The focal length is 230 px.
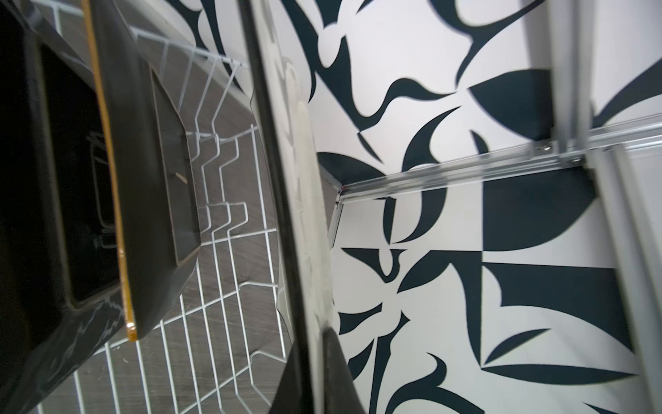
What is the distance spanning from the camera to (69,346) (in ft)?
0.406

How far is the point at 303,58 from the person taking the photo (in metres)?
0.361

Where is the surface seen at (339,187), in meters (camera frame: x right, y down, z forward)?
(0.061, -0.055, 0.619)

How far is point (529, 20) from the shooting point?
0.254 m

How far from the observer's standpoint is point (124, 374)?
27.1 centimetres

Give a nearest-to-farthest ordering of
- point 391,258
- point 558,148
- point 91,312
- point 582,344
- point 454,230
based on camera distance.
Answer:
point 91,312
point 582,344
point 558,148
point 454,230
point 391,258

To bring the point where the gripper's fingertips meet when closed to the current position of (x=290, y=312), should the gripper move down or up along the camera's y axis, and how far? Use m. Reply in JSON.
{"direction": "up", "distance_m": 0.024}

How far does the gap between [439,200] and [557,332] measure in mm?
246

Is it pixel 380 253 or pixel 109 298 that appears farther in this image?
pixel 380 253

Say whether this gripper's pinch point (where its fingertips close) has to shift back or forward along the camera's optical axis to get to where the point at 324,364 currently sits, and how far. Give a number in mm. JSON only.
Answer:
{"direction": "back", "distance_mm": 22}

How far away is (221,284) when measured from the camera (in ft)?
1.175

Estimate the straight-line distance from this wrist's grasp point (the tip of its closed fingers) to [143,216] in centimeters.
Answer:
11.7

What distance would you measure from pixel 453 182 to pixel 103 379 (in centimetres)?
59.4

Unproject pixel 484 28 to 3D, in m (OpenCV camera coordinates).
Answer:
(0.197, -0.198, 0.270)

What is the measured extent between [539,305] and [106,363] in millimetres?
540

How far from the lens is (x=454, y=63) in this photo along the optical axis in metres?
0.311

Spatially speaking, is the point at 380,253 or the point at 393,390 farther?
the point at 380,253

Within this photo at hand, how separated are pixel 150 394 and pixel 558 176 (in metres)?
0.638

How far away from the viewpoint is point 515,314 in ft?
1.057

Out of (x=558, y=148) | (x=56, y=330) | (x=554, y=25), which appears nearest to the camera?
(x=56, y=330)

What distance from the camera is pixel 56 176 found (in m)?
0.121

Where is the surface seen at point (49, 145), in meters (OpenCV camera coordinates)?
(-0.136, -0.031, 0.118)

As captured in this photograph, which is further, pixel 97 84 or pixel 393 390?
pixel 393 390

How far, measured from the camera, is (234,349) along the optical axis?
1.194ft

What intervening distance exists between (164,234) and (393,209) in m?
0.474

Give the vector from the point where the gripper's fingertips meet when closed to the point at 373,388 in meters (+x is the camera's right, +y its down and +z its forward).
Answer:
(0.101, 0.239, 0.306)

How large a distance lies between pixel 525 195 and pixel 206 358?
1.790ft
